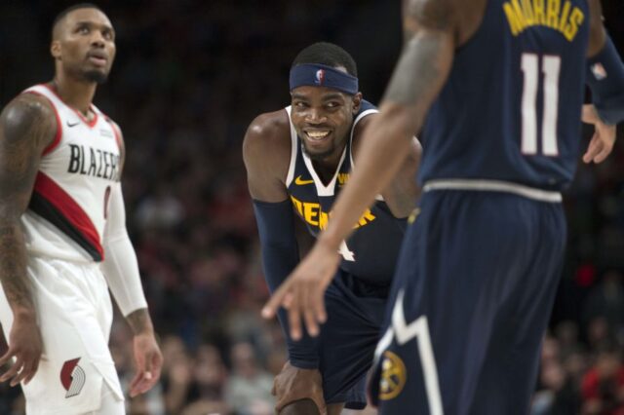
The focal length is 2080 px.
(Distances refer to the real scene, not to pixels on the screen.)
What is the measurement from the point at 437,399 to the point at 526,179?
0.81 m

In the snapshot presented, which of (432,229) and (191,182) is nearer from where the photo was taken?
(432,229)

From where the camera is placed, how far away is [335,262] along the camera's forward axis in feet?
21.7

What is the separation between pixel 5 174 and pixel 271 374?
516 inches

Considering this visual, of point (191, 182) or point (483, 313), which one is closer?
point (483, 313)

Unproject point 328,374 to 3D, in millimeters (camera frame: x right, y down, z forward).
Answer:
(84, 868, 10828)

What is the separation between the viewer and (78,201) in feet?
36.2

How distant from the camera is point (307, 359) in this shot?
10609 mm

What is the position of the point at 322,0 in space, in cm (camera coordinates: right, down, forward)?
(19, -385, 3878)

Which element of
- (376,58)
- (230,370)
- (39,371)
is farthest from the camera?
(376,58)

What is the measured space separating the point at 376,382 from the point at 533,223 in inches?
30.8

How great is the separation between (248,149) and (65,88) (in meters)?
1.42

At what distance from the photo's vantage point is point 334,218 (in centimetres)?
661

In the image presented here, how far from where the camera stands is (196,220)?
29.8 meters

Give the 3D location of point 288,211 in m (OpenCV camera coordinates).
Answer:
(-0.12, 0.02, 10.62)

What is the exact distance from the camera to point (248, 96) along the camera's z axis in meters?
36.2

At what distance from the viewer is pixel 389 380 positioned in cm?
693

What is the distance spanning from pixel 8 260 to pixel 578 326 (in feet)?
56.6

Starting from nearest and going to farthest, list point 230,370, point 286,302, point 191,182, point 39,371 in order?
point 286,302
point 39,371
point 230,370
point 191,182

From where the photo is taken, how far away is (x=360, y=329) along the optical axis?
10.9 m

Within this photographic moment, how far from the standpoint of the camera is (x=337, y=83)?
1005cm

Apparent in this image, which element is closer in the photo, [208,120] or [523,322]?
[523,322]

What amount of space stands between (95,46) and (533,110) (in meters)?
4.79
